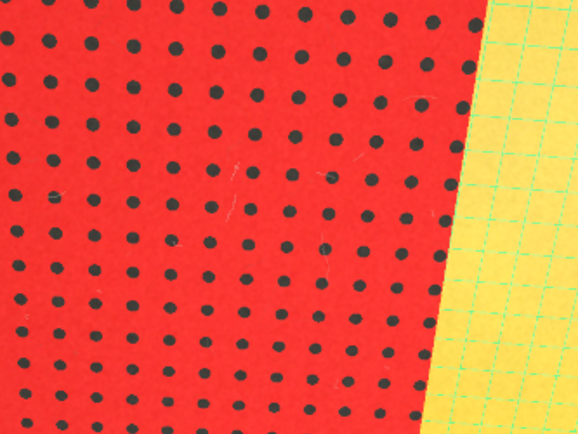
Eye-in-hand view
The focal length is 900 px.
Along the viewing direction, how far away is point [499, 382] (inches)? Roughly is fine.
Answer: 15 in
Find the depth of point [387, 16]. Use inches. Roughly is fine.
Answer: 12 in
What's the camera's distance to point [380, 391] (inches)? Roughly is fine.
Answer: 15 in
